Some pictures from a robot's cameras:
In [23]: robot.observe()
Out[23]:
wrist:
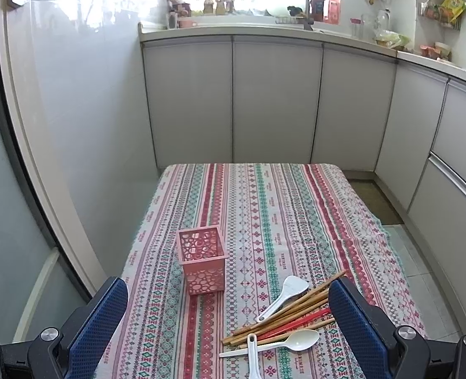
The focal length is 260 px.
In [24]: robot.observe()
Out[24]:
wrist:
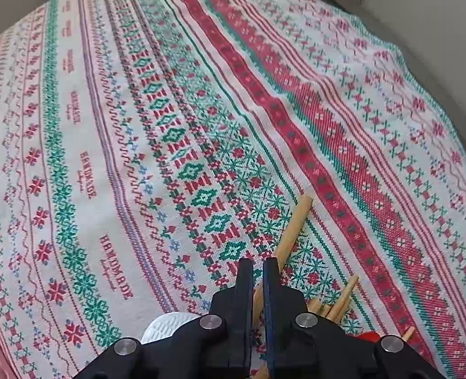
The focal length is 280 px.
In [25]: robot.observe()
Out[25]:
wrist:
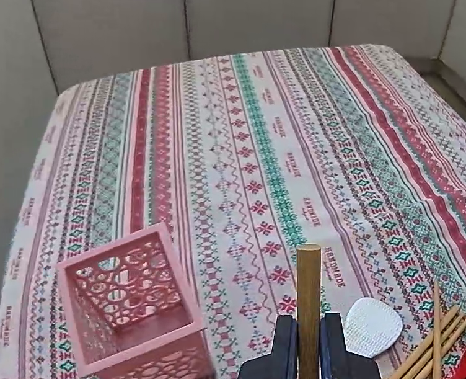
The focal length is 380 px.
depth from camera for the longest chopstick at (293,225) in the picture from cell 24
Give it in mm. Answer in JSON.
{"answer_mm": 156}
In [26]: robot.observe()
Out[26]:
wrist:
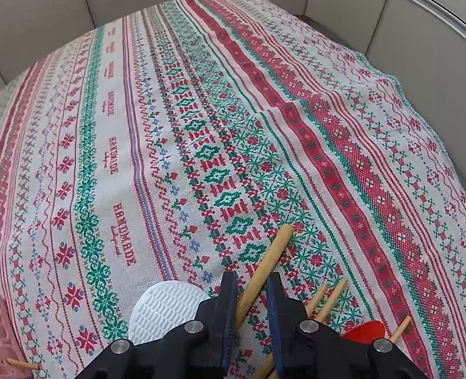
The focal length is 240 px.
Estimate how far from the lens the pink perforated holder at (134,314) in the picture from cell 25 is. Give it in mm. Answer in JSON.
{"answer_mm": 289}
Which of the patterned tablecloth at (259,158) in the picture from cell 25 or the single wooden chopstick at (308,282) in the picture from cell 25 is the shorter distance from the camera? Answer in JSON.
{"answer": "single wooden chopstick"}
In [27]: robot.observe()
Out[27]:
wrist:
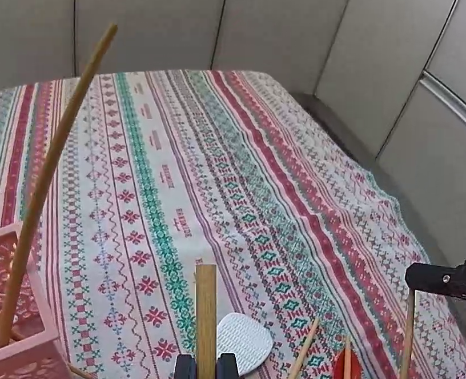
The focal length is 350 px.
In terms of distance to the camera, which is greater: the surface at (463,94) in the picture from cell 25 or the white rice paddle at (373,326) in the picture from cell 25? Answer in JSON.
{"answer": "surface at (463,94) in the picture from cell 25"}
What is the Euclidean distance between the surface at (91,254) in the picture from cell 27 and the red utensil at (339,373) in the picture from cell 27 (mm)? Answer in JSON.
{"answer_mm": 239}
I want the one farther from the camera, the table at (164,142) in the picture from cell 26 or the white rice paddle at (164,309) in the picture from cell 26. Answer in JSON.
{"answer": "table"}
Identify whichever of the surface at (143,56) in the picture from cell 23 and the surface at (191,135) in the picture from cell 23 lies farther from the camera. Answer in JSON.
{"answer": "surface at (191,135) in the picture from cell 23"}
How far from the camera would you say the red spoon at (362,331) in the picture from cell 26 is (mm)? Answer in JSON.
{"answer_mm": 97}
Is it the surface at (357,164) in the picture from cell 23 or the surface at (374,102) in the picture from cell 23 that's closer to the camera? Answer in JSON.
{"answer": "surface at (374,102) in the picture from cell 23"}
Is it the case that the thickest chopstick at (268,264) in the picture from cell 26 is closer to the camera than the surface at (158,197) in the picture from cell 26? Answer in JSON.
{"answer": true}
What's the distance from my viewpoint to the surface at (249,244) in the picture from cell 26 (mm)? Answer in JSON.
{"answer_mm": 133}
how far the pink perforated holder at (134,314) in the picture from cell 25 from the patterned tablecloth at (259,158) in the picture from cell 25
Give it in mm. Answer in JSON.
{"answer_mm": 229}
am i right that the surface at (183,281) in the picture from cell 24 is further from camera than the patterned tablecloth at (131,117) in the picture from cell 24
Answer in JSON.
{"answer": false}
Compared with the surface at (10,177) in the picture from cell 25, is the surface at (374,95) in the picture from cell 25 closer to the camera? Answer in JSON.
{"answer": true}
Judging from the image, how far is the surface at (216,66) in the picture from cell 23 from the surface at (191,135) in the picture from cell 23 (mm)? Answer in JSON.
{"answer_mm": 359}
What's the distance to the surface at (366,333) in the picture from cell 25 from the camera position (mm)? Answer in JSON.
{"answer_mm": 269}
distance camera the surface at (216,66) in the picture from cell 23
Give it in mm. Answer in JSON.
{"answer_mm": 1052}
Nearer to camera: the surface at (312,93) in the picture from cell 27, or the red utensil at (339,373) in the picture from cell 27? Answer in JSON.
{"answer": "red utensil at (339,373) in the picture from cell 27"}
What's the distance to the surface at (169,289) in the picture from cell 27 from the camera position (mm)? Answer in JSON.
{"answer_mm": 278}
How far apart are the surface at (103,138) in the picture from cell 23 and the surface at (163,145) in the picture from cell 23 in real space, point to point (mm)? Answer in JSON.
{"answer_mm": 528}
